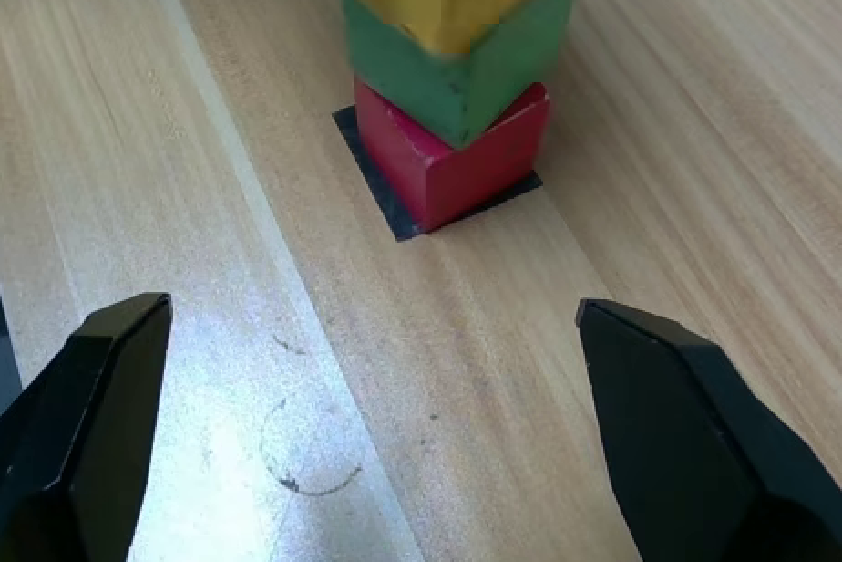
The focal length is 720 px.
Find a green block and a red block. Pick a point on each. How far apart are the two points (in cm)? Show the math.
Green block: at (456, 93), depth ~ 16.6 cm
Red block: at (440, 181), depth ~ 19.8 cm
Difference across the image ~ 1.6 cm
Depth difference = 19.8 - 16.6 = 3.2 cm
Distance = sqrt(difference across the image**2 + depth difference**2) = sqrt(1.6**2 + 3.2**2) = 3.6 cm
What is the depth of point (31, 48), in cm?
27.4
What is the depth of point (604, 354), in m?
0.119
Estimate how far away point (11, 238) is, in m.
0.239
